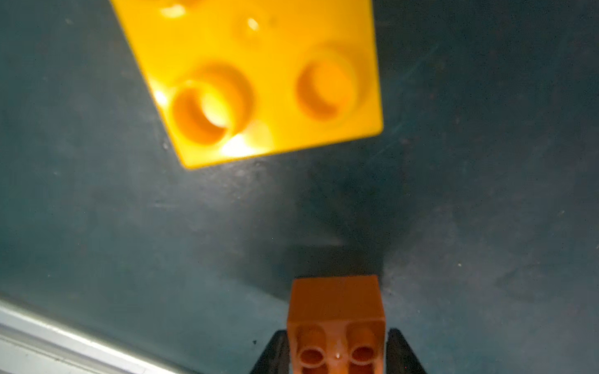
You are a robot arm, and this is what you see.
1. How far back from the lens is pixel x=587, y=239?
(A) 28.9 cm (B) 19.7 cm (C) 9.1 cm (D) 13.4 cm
(C) 9.1 cm
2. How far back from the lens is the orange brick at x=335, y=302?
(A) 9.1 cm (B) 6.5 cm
(A) 9.1 cm
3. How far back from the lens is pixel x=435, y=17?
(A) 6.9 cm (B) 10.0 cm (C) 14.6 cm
(A) 6.9 cm
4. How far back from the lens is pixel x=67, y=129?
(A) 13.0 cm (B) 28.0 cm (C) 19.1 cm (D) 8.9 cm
(D) 8.9 cm
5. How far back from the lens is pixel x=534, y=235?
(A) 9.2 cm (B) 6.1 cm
(A) 9.2 cm
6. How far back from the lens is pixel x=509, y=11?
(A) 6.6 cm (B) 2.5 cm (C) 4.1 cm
(A) 6.6 cm
